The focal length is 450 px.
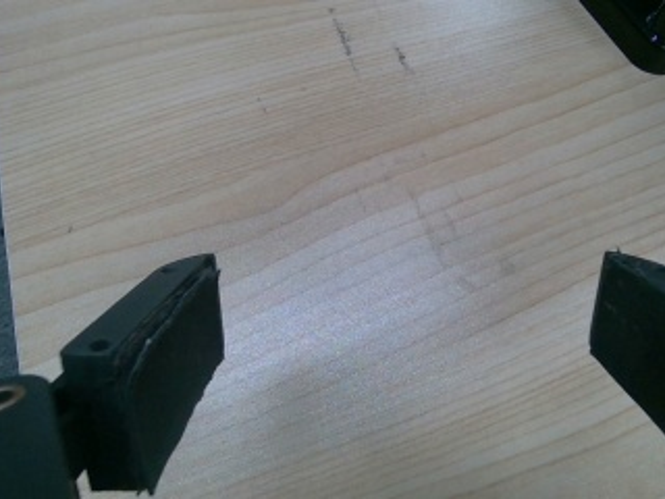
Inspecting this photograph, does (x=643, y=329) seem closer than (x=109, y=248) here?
Yes

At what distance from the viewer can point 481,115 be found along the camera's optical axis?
0.590 ft

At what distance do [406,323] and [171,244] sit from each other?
0.292 feet

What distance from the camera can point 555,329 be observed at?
0.482 ft

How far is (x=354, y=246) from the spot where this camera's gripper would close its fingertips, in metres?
0.05

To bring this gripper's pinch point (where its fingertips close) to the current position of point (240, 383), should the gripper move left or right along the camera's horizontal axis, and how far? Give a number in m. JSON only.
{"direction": "left", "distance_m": 0.046}

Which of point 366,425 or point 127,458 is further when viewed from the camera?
point 366,425

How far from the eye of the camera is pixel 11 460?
0.05 m

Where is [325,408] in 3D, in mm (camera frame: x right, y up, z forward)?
(-2, -50, 143)

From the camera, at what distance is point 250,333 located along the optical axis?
0.503 ft

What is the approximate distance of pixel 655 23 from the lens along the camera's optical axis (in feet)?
0.57

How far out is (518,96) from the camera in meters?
0.18

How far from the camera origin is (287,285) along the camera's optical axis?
15.9 cm

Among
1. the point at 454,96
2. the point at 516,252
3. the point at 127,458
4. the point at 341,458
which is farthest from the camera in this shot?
the point at 454,96

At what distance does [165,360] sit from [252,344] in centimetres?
7.7

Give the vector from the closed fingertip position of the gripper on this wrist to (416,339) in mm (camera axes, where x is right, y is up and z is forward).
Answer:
(12, -23, 36)

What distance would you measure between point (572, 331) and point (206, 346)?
0.12m

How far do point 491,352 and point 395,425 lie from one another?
0.04 metres

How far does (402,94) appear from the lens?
0.19 m

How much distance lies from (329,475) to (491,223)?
0.10 m

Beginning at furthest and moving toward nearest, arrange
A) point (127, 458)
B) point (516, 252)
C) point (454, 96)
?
point (454, 96) > point (516, 252) > point (127, 458)

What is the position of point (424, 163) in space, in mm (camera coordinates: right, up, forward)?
(36, 33, 173)

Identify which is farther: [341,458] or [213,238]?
[213,238]

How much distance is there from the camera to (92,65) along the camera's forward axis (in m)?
0.20

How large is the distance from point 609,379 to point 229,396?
0.12m

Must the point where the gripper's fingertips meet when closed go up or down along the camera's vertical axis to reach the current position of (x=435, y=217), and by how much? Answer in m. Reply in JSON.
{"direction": "up", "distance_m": 0.019}

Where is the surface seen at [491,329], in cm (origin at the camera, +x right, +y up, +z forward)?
(5.3, -2.7, 14.8)
